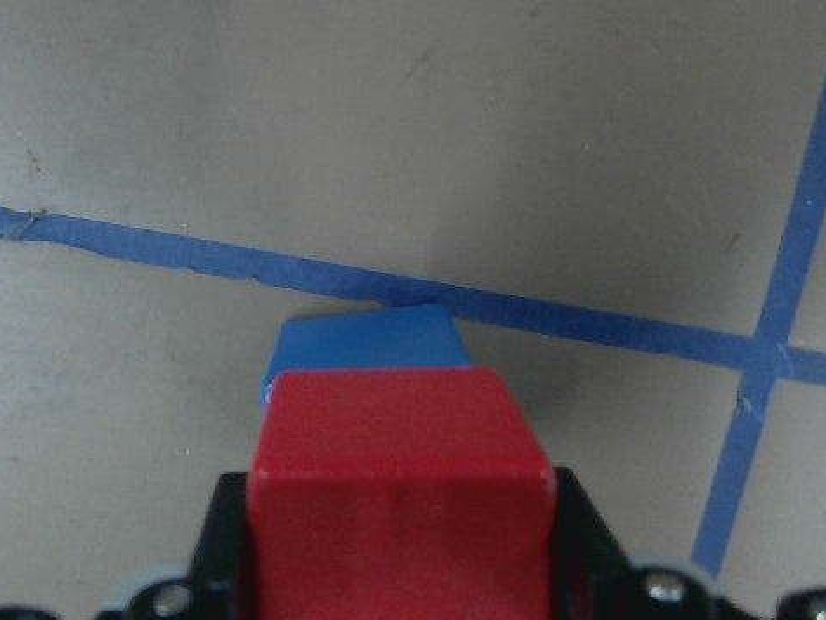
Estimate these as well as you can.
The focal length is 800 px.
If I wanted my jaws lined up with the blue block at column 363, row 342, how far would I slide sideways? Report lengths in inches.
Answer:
Left 0.2 inches.
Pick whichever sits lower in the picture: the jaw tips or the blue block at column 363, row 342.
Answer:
The jaw tips.
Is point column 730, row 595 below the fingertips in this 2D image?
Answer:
Yes.
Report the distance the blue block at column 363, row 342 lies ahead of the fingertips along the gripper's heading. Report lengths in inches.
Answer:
2.0 inches.
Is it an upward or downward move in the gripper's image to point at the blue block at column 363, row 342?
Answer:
Up.
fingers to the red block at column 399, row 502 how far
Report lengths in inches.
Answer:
1.5 inches.
